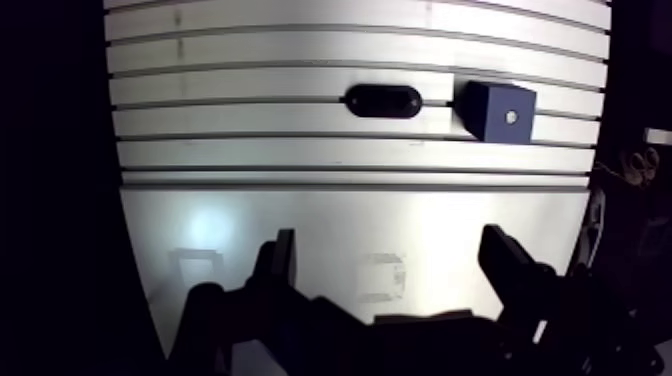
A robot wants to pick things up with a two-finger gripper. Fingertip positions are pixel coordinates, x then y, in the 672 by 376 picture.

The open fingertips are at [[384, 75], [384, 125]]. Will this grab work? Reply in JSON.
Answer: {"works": true}

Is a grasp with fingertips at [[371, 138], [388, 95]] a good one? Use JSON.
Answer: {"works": false, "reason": "finger_hits_object"}

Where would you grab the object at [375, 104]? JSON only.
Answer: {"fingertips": [[383, 122], [386, 78]]}

